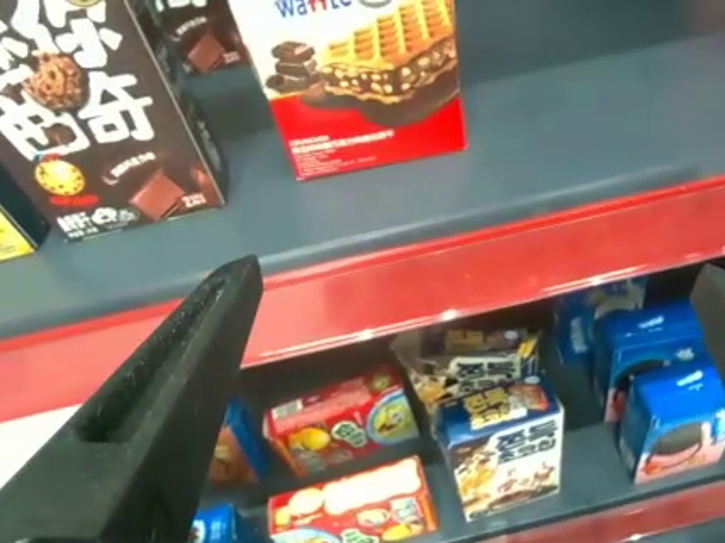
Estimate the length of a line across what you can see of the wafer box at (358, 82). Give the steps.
Actual span ≈ 9.5 cm
Endpoints: (263, 90), (458, 74)
Span in the image = sqrt((458 - 263)^2 + (90 - 74)^2) = 196 px
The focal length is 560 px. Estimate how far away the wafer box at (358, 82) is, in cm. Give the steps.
Depth = focal length * actual span / span in the image = 560 * 9.5 / 196 = 27.1 cm
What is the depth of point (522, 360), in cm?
53.8
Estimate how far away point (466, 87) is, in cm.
36.2
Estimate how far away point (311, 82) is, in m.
0.269
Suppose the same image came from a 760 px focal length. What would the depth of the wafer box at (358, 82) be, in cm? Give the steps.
Depth = focal length * actual span / span in the image = 760 * 9.5 / 196 = 36.8 cm
